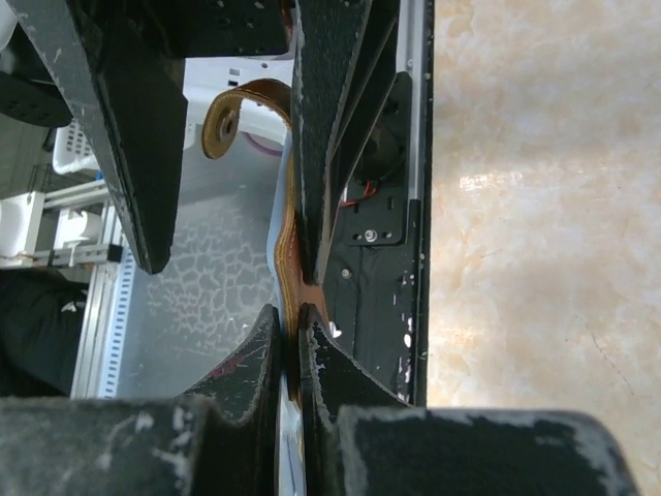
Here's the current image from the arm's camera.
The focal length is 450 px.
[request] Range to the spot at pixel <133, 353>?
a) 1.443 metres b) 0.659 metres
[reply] b) 0.659 metres
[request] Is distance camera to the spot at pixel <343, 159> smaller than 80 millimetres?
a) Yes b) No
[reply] b) No
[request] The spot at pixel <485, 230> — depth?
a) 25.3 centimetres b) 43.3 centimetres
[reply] b) 43.3 centimetres
